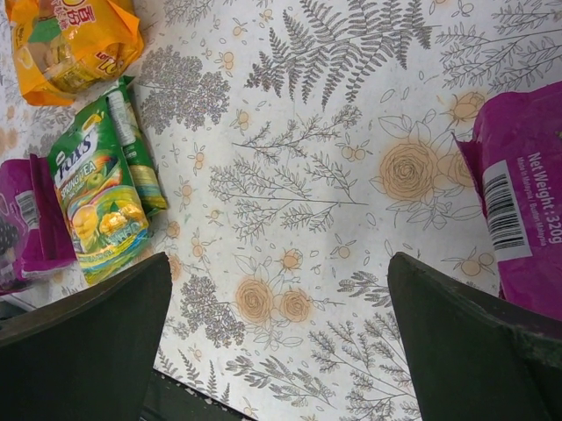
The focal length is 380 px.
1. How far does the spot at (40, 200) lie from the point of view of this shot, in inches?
17.1 inches
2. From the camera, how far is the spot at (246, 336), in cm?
34.3 centimetres
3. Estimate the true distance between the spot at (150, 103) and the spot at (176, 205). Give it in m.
0.114 metres
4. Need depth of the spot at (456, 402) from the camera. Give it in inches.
3.6 inches
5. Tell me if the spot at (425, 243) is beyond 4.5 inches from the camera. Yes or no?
Yes
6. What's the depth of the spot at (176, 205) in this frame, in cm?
38.6 centimetres
